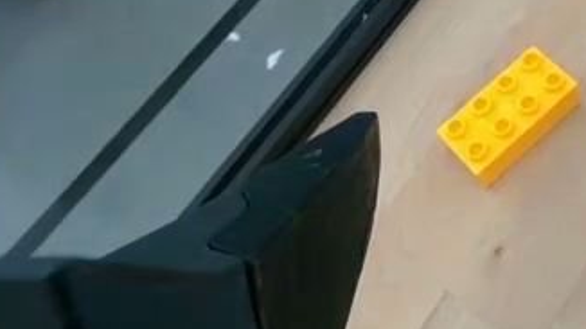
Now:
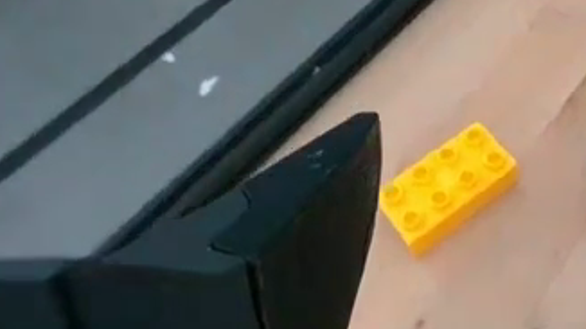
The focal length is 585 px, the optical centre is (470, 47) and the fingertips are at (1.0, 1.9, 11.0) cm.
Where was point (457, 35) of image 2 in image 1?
out of view
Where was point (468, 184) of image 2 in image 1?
[530, 109]
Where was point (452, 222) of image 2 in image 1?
[518, 148]
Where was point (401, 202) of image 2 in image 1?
[465, 134]
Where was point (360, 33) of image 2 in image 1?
out of view
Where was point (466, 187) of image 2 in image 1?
[528, 113]
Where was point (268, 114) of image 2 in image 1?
[323, 66]
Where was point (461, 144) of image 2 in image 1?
[518, 70]
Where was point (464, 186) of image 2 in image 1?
[526, 111]
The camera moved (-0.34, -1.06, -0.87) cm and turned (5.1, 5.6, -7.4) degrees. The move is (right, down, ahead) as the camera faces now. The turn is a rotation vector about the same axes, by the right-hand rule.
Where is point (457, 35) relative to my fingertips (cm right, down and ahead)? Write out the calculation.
Match in image 1: out of view, so can't triangulate
Depth ≈ 35.8 cm
Right of the camera = (x − centre x) × depth ÷ focal length = (457 − 470) × 35.8 ÷ 585 = -0.8 cm
Down from the camera = (y − centre y) × depth ÷ focal length = (35 − 47) × 35.8 ÷ 585 = -0.7 cm
From the fingertips = (right, down, depth) − fingertips = (-0.8, -0.7, 35.8) − (1.0, 1.9, 11.0) = (-1.8, -2.6, 24.8) cm
If I closed now, would that point be between the fingertips? no
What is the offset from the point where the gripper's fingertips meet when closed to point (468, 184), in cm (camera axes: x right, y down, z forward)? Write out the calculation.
Match in image 1: (530, 109)
Lens distortion: small
With the camera's turn undone = (530, 109) rotated by (-5.1, -5.6, 7.4) degrees = (461, 165)
Disparity in y = 165 − 184 = -19 px
Pixels from centre = 165 − 47 = 118 px
Depth = (focal length × move down − pixels from centre × move ahead) ÷ disparity = (585 × (-1.06) − 118 × (-0.87)) ÷ (-19) = (-620.1 − (-102.66)) ÷ (-19) = -517.44 ÷ (-19) = 27.2 cm
Right of the camera = (x − centre x) × depth ÷ focal length = (468 − 470) × 27.2 ÷ 585 = -0.1 cm
Down from the camera = (y − centre y) × depth ÷ focal length = (184 − 47) × 27.2 ÷ 585 = 6.4 cm
From the fingertips = (right, down, depth) − fingertips = (-0.1, 6.4, 27.2) − (1.0, 1.9, 11.0) = (-1.1, 4.5, 16.2) cm
If I closed now, would that point be between the fingertips? no
